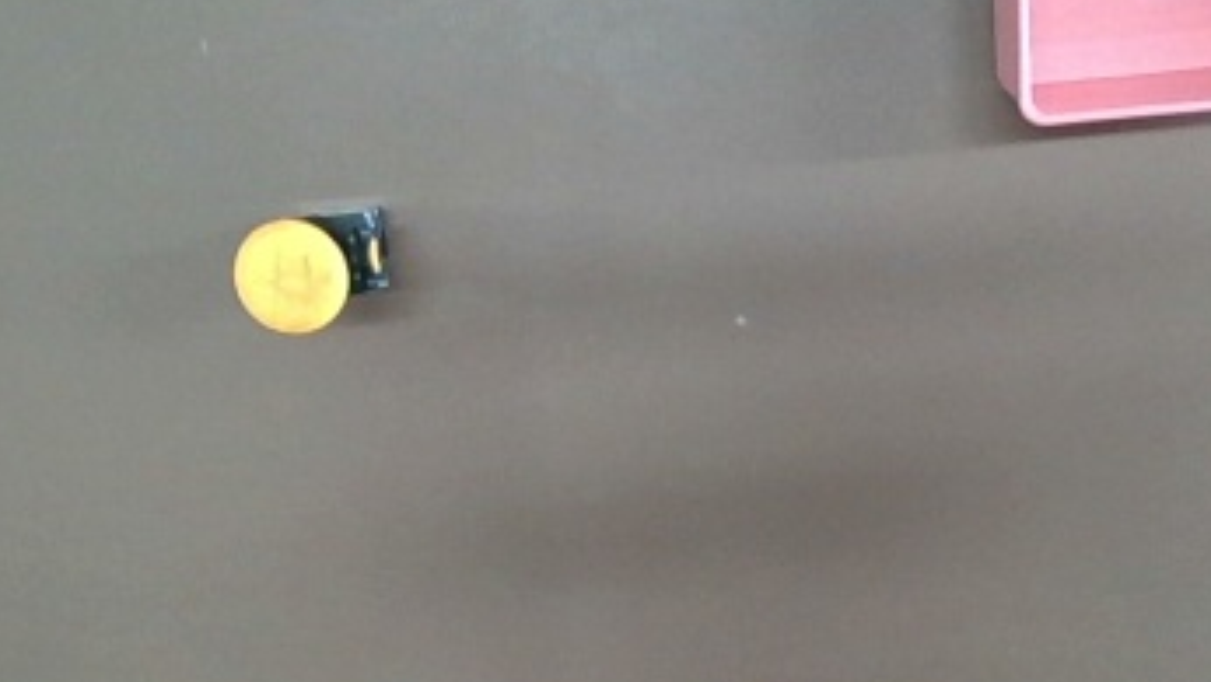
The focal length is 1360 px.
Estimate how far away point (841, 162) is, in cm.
51.7
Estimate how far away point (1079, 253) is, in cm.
52.5
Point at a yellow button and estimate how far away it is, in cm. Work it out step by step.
Location: (288, 271)
Endpoints: (292, 218), (292, 334)
Apparent size = 334 - 218 = 116 px
Actual size ≈ 3.9 cm
Distance from the camera = focal length · actual size / apparent size = 1360 · 3.9 / 116 = 45.7 cm
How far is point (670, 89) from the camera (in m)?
0.51
